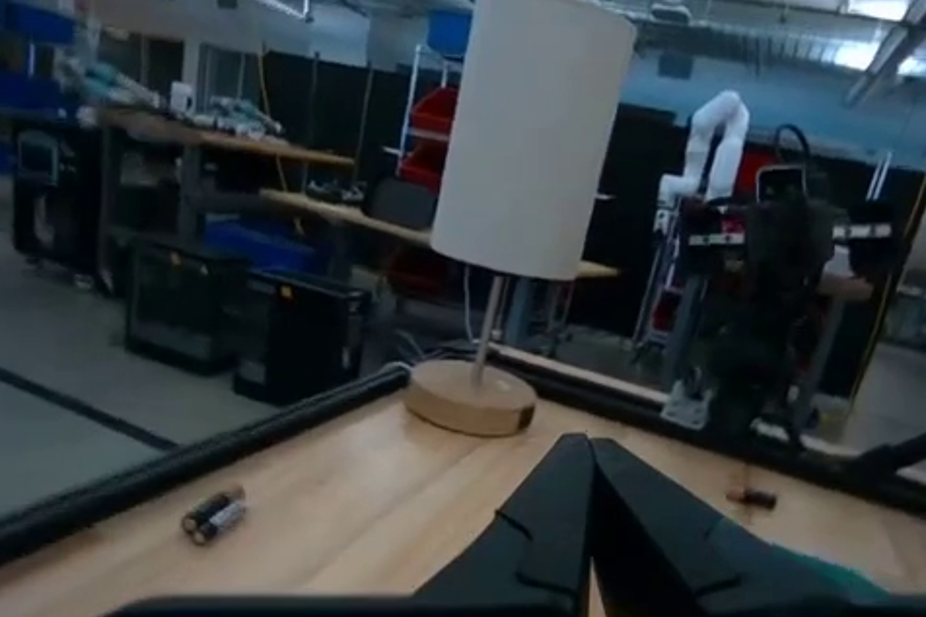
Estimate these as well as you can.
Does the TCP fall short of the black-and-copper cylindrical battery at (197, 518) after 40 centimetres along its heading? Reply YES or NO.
NO

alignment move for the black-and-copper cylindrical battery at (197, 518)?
22.0 centimetres to the left and 17.9 centimetres down

